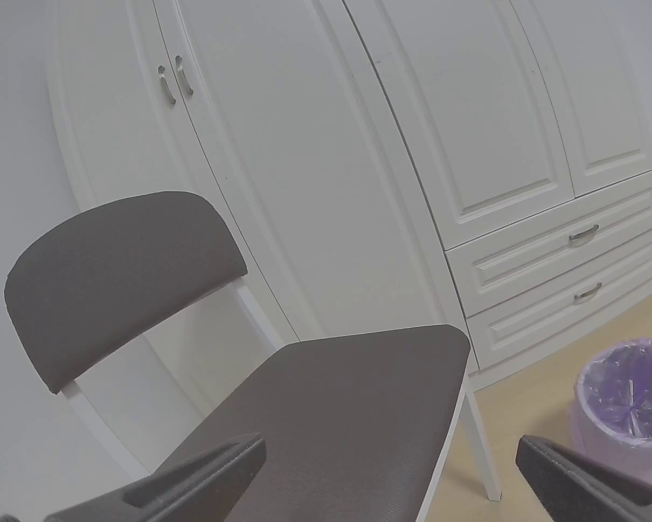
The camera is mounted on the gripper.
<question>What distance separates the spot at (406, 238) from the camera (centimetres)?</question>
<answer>60 cm</answer>
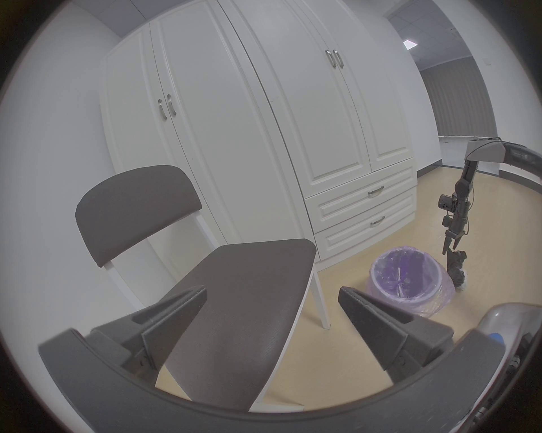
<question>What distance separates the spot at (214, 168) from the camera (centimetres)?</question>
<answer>56 cm</answer>
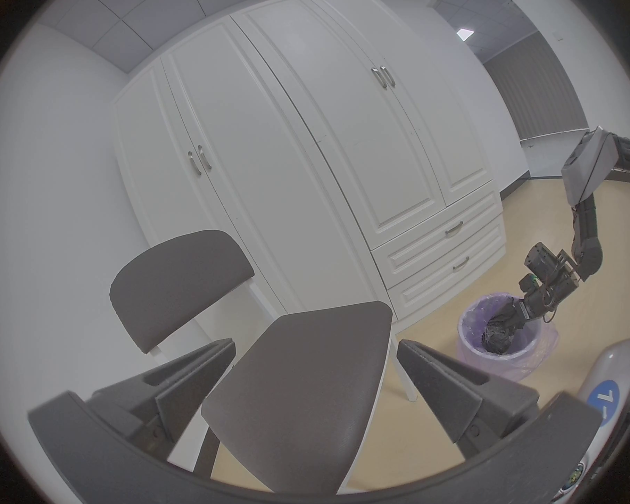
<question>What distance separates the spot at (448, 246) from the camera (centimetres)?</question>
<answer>68 cm</answer>
